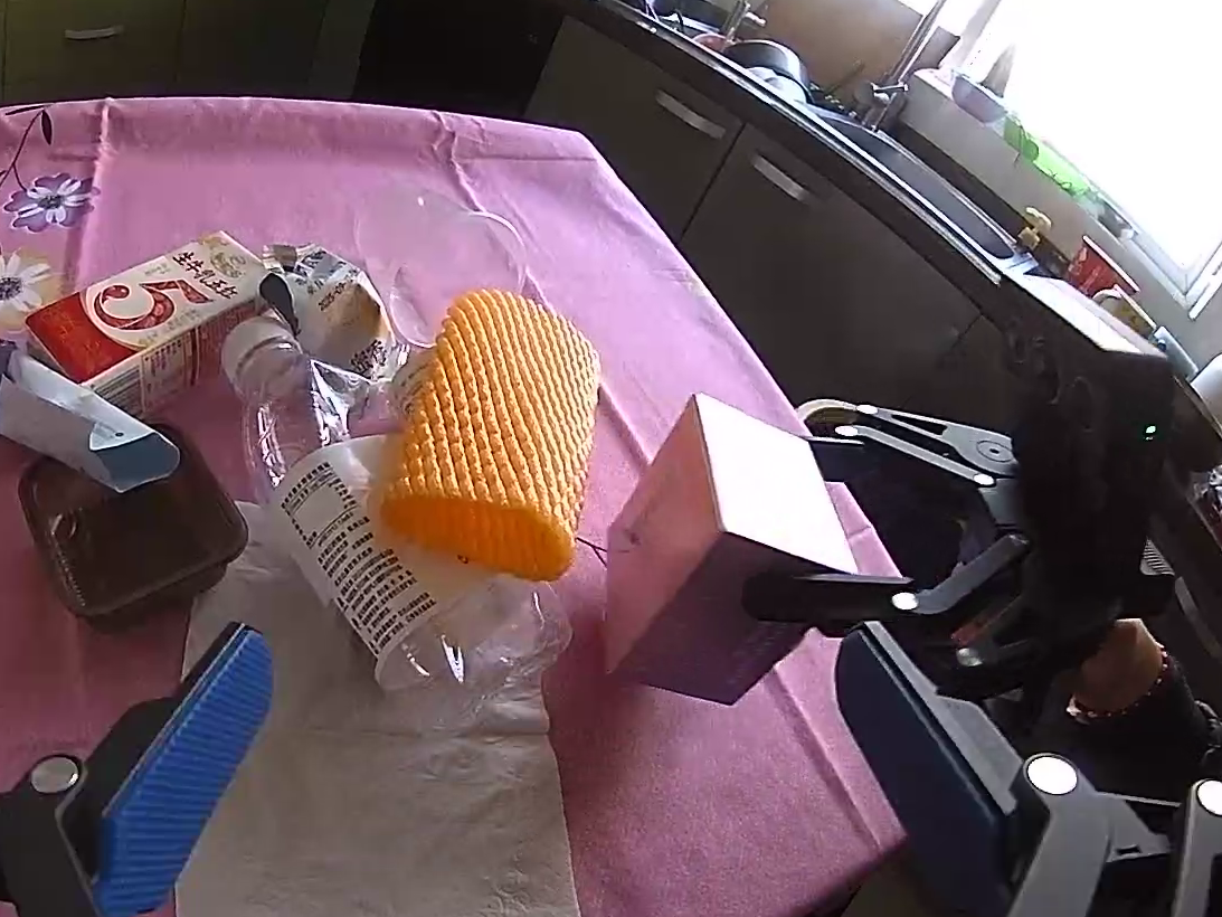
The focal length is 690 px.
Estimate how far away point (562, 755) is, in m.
0.228
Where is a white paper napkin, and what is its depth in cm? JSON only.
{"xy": [380, 850], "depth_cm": 18.1}
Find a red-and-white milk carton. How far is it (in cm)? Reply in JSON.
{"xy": [145, 319], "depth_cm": 24.2}
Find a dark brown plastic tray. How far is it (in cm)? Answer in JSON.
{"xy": [134, 537], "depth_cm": 21.6}
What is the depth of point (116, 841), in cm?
5.8
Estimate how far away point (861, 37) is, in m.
1.075
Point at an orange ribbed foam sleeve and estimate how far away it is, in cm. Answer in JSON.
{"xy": [498, 436], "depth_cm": 20.8}
